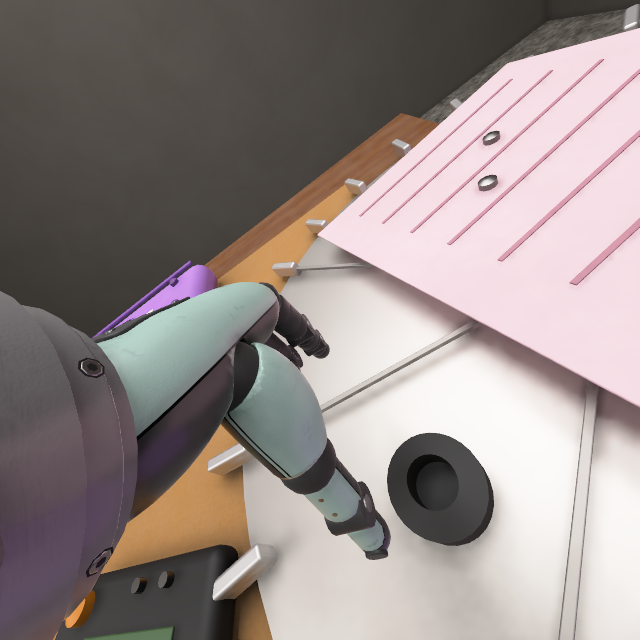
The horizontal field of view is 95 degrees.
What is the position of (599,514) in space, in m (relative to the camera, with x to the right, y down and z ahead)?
(0.169, 0.117, 0.177)

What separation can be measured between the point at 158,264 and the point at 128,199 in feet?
1.970

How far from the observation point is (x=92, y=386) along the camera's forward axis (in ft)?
0.155

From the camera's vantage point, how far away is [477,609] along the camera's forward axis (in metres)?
0.182

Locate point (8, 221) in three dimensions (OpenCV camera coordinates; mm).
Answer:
(-2445, -773, 2301)

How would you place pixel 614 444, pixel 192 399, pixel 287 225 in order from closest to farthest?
pixel 192 399, pixel 614 444, pixel 287 225

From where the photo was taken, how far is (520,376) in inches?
9.55

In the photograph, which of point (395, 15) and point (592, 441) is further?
point (395, 15)

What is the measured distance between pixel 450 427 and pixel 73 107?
288.7 cm

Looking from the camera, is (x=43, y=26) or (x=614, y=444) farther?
(x=43, y=26)

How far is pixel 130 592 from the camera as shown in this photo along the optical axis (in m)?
0.293

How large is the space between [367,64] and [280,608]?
2.854 metres

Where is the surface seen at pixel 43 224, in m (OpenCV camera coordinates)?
(-2.229, -0.770, 2.364)

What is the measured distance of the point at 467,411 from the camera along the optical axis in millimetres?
249

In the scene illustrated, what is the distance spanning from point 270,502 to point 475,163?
18.37 inches

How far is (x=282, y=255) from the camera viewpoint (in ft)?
2.046

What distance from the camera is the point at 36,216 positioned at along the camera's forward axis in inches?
91.28

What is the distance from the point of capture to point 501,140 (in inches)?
14.76

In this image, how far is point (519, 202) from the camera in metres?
0.295

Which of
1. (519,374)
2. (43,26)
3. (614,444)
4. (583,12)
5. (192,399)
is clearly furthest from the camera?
(583,12)

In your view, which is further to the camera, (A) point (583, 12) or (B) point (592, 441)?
(A) point (583, 12)

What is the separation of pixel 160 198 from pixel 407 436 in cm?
279.3

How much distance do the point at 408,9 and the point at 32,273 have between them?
11.876 feet
